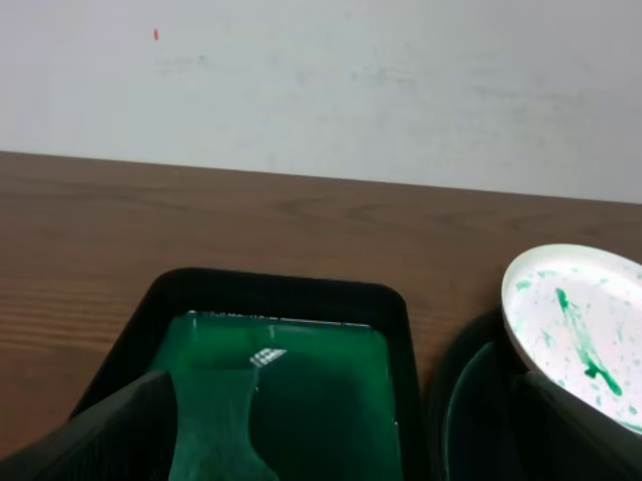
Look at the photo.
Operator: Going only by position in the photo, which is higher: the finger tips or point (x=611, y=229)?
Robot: point (x=611, y=229)
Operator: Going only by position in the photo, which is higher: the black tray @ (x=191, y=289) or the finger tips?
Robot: the black tray @ (x=191, y=289)
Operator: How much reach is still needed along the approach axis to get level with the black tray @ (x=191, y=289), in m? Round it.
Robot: 0.21
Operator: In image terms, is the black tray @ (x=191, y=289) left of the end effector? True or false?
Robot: true
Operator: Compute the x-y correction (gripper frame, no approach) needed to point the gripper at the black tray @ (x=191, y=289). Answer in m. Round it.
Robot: left: 0.12, down: 0.11
